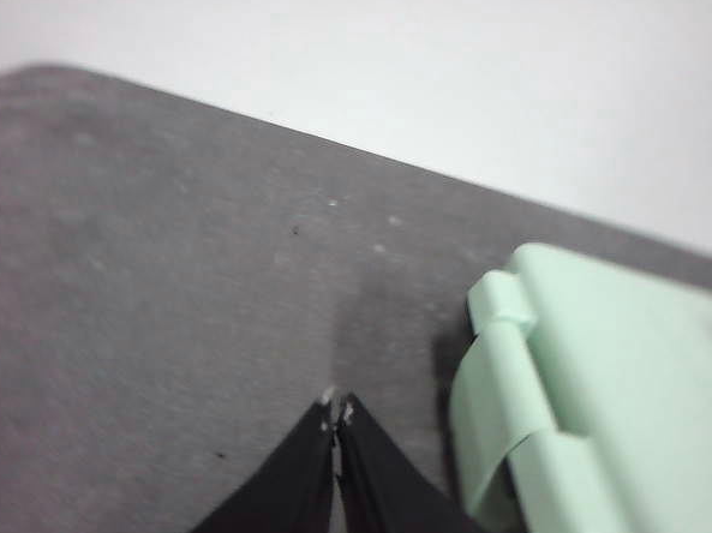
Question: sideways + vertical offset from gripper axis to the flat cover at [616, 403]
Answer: right: 0.114 m; down: 0.053 m

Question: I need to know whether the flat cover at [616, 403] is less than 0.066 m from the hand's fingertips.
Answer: nope

